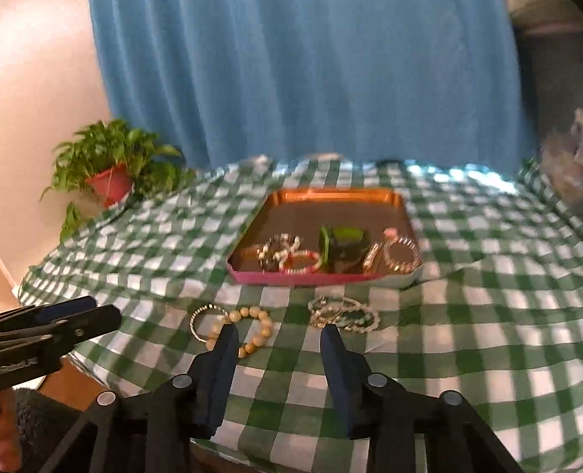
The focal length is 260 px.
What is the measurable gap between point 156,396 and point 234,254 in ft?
0.986

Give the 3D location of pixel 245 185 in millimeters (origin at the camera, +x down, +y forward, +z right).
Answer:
(-123, 614, -109)

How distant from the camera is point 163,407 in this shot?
2.29 inches

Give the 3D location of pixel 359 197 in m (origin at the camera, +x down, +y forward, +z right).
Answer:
(-0.075, 0.481, 0.129)

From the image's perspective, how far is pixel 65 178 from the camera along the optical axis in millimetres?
473

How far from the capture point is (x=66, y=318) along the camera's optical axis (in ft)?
0.362

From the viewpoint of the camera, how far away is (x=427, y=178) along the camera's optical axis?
0.538 meters

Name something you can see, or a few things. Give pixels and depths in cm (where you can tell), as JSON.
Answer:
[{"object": "potted plant", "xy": [111, 174], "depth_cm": 59.4}, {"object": "green watch", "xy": [345, 237], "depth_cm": 32.6}, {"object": "beige bead bracelet", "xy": [251, 329]}, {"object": "thin silver chain bracelet", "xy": [200, 319]}, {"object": "green-checked cloth", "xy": [493, 315], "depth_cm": 20.6}]

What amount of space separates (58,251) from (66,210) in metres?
0.177

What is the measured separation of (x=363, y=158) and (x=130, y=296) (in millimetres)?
575

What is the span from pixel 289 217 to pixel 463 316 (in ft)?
1.059

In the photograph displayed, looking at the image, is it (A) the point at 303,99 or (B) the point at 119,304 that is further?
(A) the point at 303,99

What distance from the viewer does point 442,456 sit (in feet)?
0.142

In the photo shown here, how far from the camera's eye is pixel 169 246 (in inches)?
17.06

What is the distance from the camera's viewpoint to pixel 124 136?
57.7cm

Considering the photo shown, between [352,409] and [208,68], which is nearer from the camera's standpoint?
[352,409]

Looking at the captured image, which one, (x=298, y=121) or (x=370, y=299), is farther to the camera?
(x=298, y=121)

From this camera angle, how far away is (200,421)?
58 millimetres
